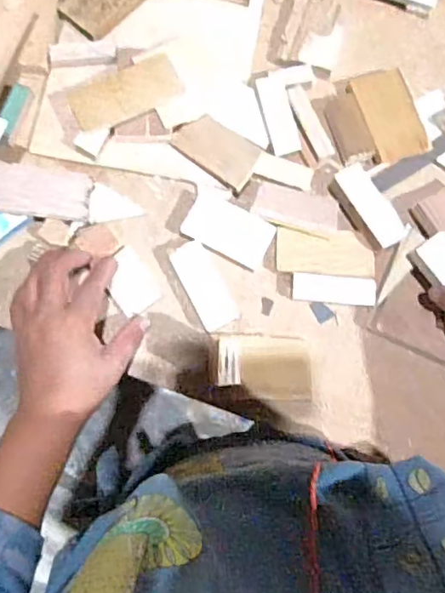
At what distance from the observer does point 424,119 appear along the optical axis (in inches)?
21.24

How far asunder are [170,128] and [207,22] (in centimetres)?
12.7

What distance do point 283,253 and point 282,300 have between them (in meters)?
0.043

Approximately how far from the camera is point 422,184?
0.518 metres

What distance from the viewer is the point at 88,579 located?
10.27 inches

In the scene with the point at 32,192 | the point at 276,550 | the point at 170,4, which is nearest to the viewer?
the point at 276,550

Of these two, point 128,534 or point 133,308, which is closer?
point 128,534

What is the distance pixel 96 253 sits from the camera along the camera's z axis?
47.0 centimetres

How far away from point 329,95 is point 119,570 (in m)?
0.462

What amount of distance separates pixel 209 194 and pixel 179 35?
166 millimetres

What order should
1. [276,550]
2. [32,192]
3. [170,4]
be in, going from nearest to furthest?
1. [276,550]
2. [32,192]
3. [170,4]

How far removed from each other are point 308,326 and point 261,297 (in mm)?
50

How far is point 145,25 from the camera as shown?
50.8 centimetres

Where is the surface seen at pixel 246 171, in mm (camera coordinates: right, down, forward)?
(21, -116, 484)

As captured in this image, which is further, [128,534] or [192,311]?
[192,311]

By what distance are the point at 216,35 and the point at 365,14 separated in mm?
155

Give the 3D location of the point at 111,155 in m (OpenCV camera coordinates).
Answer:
(-0.107, -0.135, 0.489)

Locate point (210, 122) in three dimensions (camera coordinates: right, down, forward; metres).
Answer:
(-0.012, -0.166, 0.491)

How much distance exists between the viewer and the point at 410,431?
483 mm

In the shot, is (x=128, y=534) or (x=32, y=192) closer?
(x=128, y=534)

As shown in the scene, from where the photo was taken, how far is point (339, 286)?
0.487 m

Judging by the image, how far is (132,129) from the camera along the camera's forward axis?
0.485m

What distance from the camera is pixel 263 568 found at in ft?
0.870
